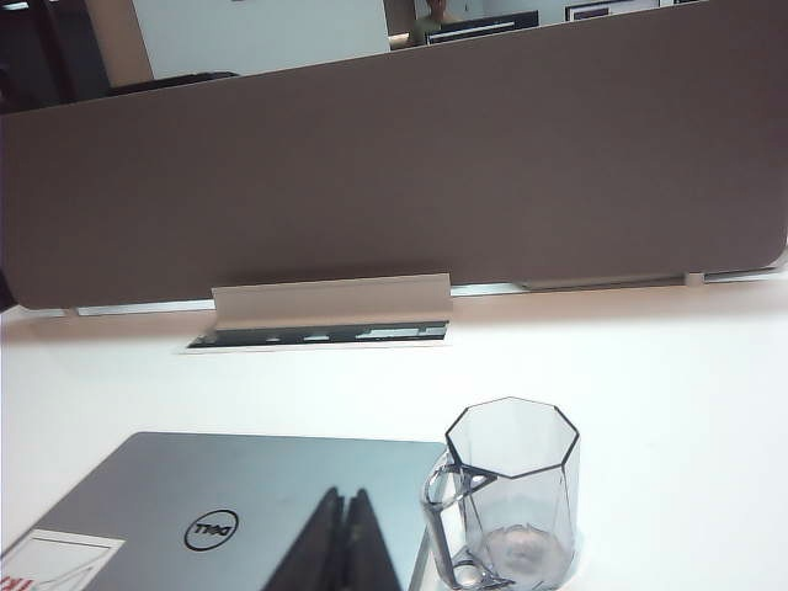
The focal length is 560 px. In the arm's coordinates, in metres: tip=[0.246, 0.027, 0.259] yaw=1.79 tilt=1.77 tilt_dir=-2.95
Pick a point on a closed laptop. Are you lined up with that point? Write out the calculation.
Closed laptop: at (222, 505)
Spot straight below the gripper: below the picture
Gap right in the picture ≈ -0.166 m
Gap up in the picture ≈ 0.281 m
Picture right, in the arm's axes = (cos(yaw), sin(yaw)) = (cos(1.79), sin(1.79)) = (-0.217, 0.976)
Picture up, in the arm's axes = (-sin(yaw), cos(yaw)) = (-0.976, -0.217)
Move = gap right × picture right + gap up × picture up = -0.166 × (-0.217, 0.976) + 0.281 × (-0.976, -0.217) = (-0.238, -0.223) m
Goal = tip + move = (0.246, 0.027) + (-0.238, -0.223) = (0.008, -0.196) m
Distance to move = √((-0.238)² + (-0.223)²) = 0.326 m
Lined up (within 0.02 m)? 0.326 ≥ 0.02, so no
